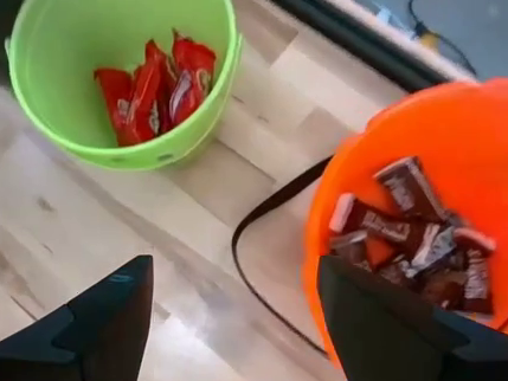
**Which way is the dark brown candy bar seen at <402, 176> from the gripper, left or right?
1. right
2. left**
1.

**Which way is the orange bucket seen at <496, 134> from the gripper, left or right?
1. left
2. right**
2.

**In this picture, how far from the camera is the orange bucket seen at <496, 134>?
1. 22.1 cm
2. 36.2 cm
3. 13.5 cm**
1.

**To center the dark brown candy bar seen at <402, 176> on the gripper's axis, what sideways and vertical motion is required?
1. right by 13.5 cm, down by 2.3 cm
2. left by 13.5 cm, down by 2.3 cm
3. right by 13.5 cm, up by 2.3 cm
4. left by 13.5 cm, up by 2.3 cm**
1.

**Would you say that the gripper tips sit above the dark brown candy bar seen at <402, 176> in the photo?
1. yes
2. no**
2.

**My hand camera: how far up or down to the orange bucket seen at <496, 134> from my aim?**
Up by 2.0 cm

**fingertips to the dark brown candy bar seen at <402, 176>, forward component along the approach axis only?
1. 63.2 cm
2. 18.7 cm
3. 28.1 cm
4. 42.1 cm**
2.

